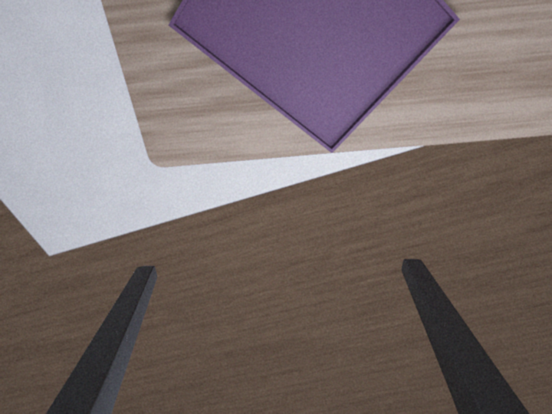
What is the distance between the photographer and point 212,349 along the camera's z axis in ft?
5.939

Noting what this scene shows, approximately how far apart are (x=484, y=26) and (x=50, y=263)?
1.653 m

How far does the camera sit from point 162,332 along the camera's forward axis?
5.712ft

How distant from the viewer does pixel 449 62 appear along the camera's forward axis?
351mm

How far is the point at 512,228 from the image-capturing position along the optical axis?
1.431m

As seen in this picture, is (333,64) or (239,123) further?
(239,123)

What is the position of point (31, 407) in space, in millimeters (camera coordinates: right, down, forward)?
(-1355, 1109, 2072)

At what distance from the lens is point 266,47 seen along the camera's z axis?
1.117 feet

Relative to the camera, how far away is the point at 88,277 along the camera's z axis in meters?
1.551

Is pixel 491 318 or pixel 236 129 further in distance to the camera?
pixel 491 318

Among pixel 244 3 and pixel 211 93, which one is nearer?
pixel 244 3

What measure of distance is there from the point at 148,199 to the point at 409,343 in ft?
5.603

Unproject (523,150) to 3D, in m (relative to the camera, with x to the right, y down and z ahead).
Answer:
(0.830, -0.189, 1.257)

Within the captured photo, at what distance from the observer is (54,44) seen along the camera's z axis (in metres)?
0.342

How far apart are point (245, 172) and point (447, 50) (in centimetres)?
22.9

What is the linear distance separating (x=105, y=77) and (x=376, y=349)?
1.799 m

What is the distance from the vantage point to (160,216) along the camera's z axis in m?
0.446
